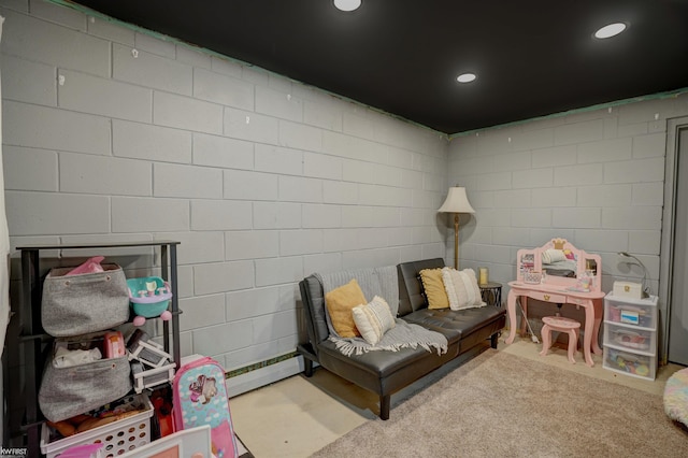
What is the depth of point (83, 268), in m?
1.55
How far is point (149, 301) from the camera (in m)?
1.67
